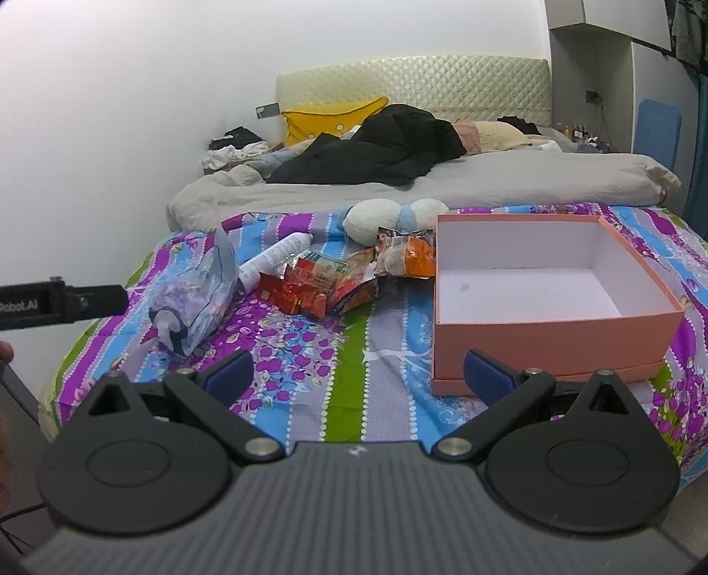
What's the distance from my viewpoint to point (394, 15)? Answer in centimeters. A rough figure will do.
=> 162 centimeters, roughly.
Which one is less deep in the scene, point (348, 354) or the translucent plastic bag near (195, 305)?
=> Point (348, 354) sits closer.
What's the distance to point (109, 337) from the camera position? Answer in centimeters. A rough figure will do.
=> 55 centimeters.
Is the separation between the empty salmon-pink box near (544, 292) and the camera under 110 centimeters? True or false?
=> True.
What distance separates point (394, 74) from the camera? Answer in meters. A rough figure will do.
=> 1.78 meters or so.
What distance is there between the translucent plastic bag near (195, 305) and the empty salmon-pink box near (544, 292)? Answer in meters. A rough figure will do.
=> roughly 0.64 meters
